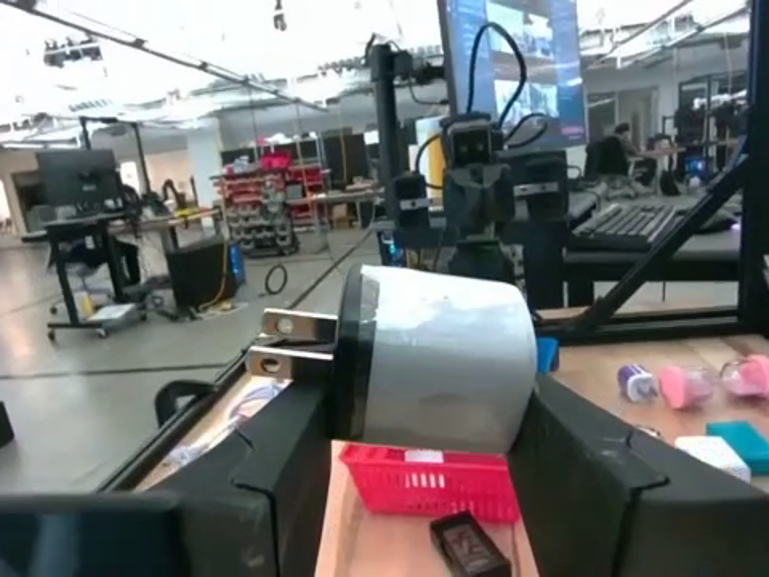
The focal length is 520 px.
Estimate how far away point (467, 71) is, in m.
1.00
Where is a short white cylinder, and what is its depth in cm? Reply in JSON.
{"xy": [439, 361], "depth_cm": 9.0}
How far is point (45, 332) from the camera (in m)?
4.25
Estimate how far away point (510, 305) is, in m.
0.10
